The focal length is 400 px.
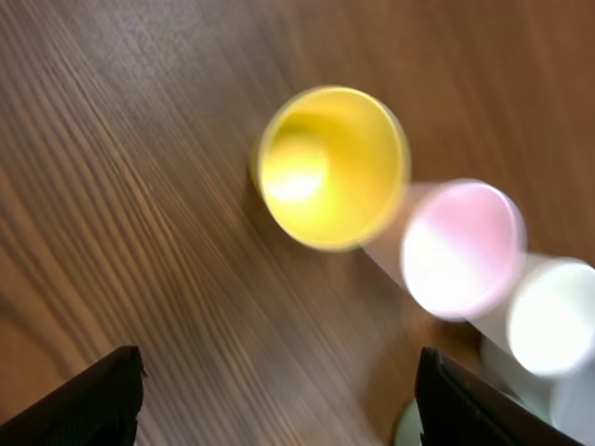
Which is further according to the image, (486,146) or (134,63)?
(486,146)

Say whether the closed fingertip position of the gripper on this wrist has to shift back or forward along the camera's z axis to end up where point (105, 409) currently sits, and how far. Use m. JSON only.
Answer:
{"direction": "back", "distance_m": 0.020}

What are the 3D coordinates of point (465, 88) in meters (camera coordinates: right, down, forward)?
(0.124, -0.100, 0.302)

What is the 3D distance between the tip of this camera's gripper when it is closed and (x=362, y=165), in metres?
0.164

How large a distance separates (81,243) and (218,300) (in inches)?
3.80

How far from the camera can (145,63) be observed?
0.239 metres

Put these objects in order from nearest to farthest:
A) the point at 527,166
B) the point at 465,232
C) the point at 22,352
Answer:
the point at 465,232
the point at 22,352
the point at 527,166

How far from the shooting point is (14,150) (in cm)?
22.8

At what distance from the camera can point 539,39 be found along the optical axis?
31.3 centimetres

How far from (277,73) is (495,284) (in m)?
0.187

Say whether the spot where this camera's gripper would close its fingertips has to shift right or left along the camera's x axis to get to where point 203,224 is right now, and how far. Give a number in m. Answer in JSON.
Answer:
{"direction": "left", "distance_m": 0.058}

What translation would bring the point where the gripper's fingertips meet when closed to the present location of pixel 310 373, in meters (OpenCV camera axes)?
(0.014, 0.082, 0.216)

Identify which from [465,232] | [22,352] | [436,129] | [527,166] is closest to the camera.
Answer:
[465,232]

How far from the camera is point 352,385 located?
0.324 meters

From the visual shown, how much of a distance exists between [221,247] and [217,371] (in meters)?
0.093

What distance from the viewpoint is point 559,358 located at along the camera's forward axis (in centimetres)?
26.9

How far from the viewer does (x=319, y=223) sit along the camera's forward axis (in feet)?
0.776

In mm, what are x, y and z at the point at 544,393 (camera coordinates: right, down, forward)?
(168, 116, 277)

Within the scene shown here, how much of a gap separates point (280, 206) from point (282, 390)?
5.66 inches

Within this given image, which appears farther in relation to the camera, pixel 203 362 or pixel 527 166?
pixel 527 166

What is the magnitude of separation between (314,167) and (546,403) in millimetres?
226

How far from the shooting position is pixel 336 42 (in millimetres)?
269

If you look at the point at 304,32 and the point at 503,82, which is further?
the point at 503,82

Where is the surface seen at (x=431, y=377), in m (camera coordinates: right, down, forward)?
(0.029, 0.033, 0.087)

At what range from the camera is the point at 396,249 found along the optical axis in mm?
223

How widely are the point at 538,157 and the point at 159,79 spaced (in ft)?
0.974

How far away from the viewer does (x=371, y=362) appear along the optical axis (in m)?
0.325
